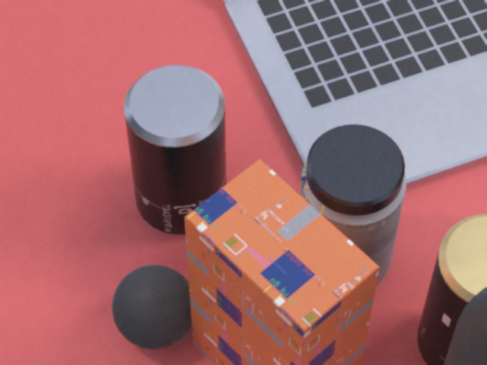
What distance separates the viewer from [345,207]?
0.818 m

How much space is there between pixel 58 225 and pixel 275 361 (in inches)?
9.32

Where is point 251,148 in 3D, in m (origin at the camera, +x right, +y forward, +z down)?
(0.006, 0.984, -0.025)

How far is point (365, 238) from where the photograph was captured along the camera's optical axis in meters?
0.845

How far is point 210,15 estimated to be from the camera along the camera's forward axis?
1.052m

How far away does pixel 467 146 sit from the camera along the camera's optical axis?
97.1 cm

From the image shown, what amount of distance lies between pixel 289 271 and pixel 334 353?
79 millimetres

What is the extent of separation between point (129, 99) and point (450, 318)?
9.80 inches

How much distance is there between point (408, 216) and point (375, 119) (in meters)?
0.080

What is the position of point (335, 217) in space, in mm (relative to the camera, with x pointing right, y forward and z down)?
(58, 830, 22)

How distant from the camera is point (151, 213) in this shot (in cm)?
92.5

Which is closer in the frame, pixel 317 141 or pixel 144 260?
pixel 317 141

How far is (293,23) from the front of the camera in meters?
1.032

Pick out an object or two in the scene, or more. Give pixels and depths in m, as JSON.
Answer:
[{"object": "box", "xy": [275, 278], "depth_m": 0.731}, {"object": "ball", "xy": [153, 307], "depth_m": 0.853}]

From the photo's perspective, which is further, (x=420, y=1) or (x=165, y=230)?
(x=420, y=1)

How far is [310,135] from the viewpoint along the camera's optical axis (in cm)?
97.6

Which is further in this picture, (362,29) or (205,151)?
(362,29)

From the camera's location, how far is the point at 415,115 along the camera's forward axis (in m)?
0.986
